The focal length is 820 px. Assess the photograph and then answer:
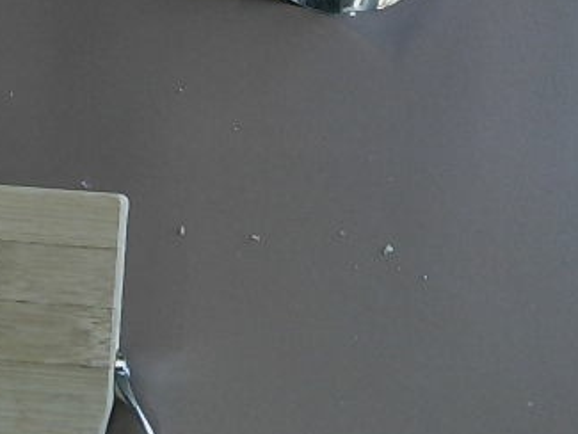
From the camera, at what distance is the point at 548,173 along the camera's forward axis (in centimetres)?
33.6

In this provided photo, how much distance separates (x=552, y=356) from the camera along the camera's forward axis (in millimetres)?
340

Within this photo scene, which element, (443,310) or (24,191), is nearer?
(24,191)

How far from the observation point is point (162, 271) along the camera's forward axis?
324 millimetres

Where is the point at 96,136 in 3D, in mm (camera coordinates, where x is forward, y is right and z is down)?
(319, -76, -32)

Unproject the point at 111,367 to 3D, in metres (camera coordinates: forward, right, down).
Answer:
(0.309, -0.067, 0.057)

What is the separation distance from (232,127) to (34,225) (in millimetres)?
86

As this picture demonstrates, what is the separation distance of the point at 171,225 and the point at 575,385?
0.169 metres

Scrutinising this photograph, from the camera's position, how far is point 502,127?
33.4 cm

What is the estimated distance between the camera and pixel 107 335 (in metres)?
0.308

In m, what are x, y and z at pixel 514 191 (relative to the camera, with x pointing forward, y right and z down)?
(0.335, 0.088, -0.011)

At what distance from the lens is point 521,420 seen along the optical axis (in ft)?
1.116

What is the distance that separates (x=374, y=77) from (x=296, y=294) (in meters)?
0.091

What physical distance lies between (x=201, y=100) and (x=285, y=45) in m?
0.040

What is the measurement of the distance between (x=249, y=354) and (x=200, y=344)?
0.066ft

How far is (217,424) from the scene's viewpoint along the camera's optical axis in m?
0.329

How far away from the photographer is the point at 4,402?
0.305 metres

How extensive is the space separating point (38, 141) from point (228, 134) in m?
0.076

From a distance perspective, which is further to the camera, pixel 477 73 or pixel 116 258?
pixel 477 73

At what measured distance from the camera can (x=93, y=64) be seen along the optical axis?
31.8 centimetres
